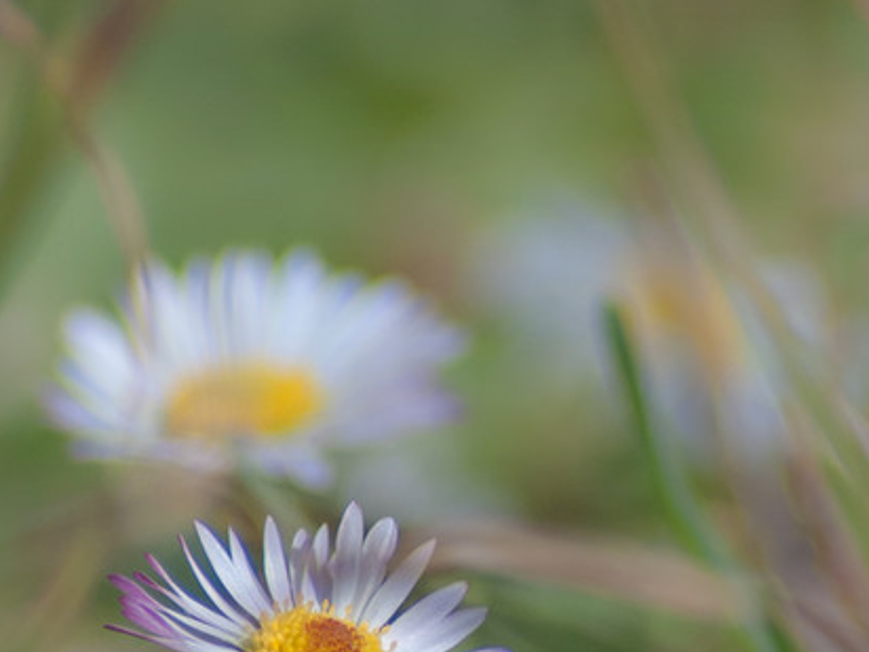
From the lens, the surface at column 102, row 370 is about 15 centimetres away.
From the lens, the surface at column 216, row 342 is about 15 centimetres away.
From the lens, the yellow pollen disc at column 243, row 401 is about 15 centimetres away.
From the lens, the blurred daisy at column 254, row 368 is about 15 centimetres away.
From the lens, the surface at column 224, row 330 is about 16 centimetres away.
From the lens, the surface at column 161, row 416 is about 15 centimetres away.
